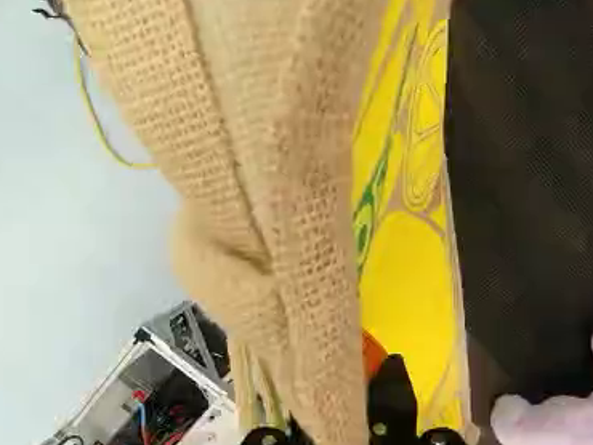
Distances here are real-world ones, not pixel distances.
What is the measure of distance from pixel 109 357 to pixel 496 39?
1373 mm

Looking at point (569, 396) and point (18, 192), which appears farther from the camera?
point (18, 192)

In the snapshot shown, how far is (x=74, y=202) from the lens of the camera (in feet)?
4.205

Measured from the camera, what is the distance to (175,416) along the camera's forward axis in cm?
74.6

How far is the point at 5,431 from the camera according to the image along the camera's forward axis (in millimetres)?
1359

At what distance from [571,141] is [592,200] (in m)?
0.084

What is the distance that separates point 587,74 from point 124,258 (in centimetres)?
124.8

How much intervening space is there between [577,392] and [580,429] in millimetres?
109

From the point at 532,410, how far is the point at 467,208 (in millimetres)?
289

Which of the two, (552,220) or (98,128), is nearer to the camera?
(552,220)

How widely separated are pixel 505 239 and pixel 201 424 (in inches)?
22.08

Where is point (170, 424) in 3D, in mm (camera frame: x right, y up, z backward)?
(-246, -399, -740)

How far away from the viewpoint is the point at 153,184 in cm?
124.3

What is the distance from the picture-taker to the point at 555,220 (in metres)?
0.474

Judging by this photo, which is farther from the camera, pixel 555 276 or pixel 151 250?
pixel 151 250

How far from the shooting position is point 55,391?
4.387 ft

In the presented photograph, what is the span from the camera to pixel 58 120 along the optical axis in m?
1.270

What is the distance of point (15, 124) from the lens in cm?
128.9

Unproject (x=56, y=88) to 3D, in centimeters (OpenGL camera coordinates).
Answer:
(-67.8, 37.4, -126.2)

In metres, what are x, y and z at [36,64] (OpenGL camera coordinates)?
(-0.733, 0.440, -1.267)

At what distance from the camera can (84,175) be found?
1271mm
